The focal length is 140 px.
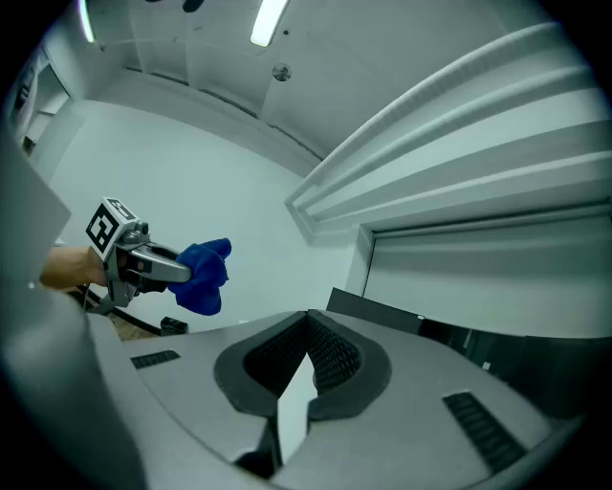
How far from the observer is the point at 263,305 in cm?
153.9

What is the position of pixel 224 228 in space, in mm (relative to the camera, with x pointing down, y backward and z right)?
(-157, -1428, -891)

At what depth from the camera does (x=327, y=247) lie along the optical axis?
1.621 meters

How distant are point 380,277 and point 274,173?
5.782ft

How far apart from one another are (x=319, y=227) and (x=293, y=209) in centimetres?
43.5

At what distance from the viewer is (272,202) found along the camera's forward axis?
1757 millimetres

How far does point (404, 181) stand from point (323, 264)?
1.105 meters

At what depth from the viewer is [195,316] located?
114.7 centimetres

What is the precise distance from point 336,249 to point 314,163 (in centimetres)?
154.0

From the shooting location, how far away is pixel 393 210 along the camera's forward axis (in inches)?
38.21

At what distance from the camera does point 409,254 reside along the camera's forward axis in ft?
3.114

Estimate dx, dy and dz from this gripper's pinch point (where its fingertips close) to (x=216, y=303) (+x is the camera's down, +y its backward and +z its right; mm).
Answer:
(61, -127, -162)

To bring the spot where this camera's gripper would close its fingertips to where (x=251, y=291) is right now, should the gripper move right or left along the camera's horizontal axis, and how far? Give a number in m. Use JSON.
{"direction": "left", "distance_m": 0.612}

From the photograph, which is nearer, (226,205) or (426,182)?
(426,182)

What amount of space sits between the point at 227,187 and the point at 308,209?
112.7 cm

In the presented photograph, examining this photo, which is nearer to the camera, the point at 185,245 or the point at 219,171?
the point at 185,245

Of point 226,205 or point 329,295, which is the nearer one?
point 329,295

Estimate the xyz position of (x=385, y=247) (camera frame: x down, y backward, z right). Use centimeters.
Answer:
(3.9, -116.6, 68.0)

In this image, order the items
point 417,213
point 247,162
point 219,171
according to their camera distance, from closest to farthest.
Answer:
point 417,213 → point 219,171 → point 247,162

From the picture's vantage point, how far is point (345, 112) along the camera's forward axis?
1.491m

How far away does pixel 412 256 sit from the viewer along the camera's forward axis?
0.923 m

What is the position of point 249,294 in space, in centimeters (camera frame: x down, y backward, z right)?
(56.3, -147.5, -63.7)

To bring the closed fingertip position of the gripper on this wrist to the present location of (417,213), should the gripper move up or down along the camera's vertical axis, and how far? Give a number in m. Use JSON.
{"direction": "up", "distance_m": 0.240}

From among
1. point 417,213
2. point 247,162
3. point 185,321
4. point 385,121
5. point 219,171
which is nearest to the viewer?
point 385,121

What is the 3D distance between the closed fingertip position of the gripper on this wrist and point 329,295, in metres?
1.294

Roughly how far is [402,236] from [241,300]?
166.1 cm

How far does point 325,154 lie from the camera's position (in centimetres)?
222.9
